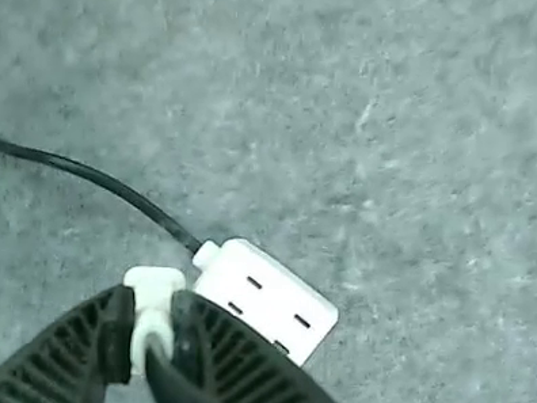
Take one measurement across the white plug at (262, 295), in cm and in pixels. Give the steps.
Actual span ≈ 5.6 cm
Edge pixels: (200, 250), (323, 339)
Span in the image = √((323 − 200)² + (339 − 250)²) = 152 px
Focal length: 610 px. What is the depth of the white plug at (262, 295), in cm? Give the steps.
Distance from the camera = focal length × actual span ÷ span in the image = 610 × 5.6 ÷ 152 = 22.5 cm
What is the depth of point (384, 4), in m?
0.230
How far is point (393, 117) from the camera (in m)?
0.226
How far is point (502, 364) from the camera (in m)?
0.211
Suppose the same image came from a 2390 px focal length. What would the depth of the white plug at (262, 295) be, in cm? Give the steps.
Distance from the camera = focal length × actual span ÷ span in the image = 2390 × 5.6 ÷ 152 = 88.1 cm
